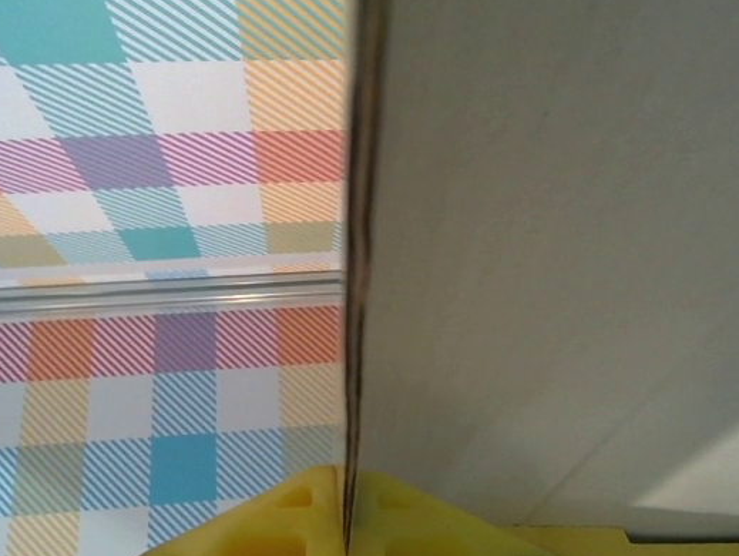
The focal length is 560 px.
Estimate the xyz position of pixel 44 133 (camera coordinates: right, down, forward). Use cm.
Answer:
(-29.0, -12.9, 48.3)

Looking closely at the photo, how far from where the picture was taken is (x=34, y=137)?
0.487m

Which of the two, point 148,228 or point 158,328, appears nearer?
point 148,228

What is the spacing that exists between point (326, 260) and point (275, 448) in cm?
26.8

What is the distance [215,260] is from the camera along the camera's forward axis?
2.477 ft

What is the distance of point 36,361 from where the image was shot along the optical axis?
754mm

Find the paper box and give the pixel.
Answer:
(570, 233)

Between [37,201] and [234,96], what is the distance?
0.273 meters

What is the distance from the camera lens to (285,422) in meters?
0.763

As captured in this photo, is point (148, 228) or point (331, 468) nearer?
point (331, 468)

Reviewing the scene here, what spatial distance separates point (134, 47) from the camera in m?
0.409

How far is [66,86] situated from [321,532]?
0.474m

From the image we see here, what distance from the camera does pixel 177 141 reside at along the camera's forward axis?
517 mm

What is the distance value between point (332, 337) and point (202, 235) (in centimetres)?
24.6

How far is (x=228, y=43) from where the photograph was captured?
1.368 feet

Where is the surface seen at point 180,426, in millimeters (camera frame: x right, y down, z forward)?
(-259, 203, 744)

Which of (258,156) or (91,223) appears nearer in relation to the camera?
(258,156)

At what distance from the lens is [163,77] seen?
0.441 metres
